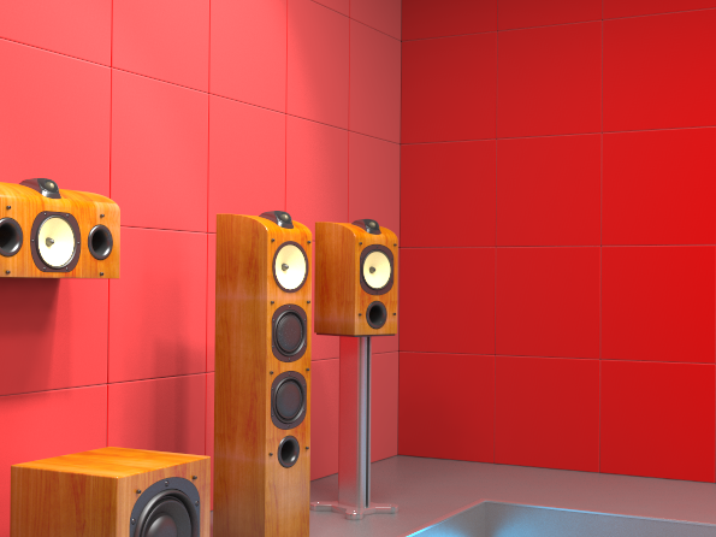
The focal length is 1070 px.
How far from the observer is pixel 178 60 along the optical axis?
3.71 meters

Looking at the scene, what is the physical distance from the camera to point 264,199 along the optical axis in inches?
164

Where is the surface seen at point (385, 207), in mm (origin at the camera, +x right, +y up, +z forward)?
(132, 286, 5029)

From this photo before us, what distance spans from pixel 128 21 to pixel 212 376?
127 cm

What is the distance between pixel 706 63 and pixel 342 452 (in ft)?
7.35

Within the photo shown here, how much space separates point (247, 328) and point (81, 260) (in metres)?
0.58

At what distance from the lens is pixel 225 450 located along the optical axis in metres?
3.38

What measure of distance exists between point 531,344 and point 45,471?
266 centimetres

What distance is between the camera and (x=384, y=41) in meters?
5.02

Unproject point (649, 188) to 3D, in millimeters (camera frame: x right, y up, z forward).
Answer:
(1259, 346, 4559)

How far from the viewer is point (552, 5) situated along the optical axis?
4793mm

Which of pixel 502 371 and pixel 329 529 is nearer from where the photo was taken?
pixel 329 529

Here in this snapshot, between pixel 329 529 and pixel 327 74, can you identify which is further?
pixel 327 74

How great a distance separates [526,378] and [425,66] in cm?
156

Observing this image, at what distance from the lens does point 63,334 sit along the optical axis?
324 centimetres

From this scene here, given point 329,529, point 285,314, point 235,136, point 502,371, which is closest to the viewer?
point 285,314

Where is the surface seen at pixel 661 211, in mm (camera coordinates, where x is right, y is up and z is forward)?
(1304, 246, 4533)

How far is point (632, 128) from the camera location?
4601mm

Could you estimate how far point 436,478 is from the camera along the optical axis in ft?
14.8

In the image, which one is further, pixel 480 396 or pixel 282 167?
pixel 480 396

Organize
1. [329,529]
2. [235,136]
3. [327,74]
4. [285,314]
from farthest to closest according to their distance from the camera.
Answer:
[327,74] → [235,136] → [329,529] → [285,314]

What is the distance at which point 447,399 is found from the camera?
5.01 metres

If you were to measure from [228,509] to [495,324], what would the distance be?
1.92 m
